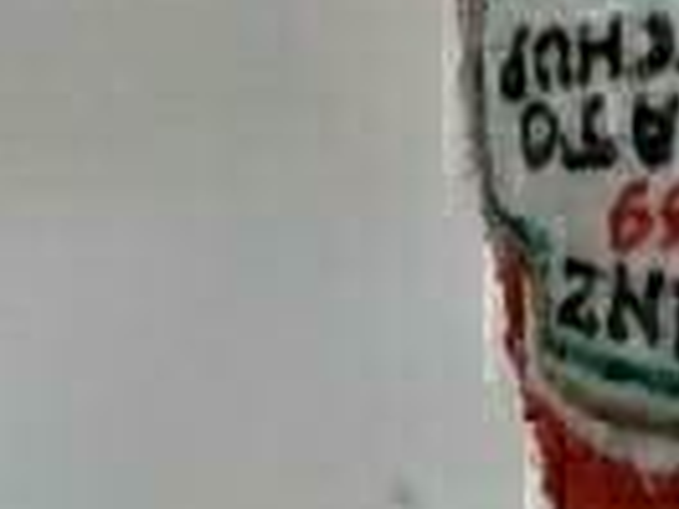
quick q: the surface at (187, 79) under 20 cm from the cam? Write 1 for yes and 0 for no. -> 0
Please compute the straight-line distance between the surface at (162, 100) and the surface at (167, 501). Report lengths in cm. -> Approx. 8.6 cm.
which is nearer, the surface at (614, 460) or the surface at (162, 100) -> The surface at (614, 460).
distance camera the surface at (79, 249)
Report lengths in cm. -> Approx. 34.7 cm.
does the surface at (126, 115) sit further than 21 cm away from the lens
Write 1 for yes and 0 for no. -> 1
